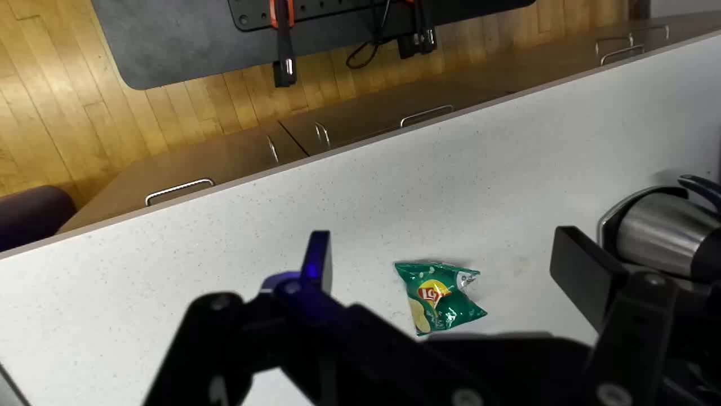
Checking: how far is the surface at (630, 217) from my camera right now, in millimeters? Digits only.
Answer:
753
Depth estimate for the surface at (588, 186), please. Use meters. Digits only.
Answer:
0.732
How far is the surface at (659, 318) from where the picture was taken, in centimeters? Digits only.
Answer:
8.9
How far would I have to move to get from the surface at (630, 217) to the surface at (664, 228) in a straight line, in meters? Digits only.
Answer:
0.058
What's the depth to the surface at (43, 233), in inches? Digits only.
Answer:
41.5
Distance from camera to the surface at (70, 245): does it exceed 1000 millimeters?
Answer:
no
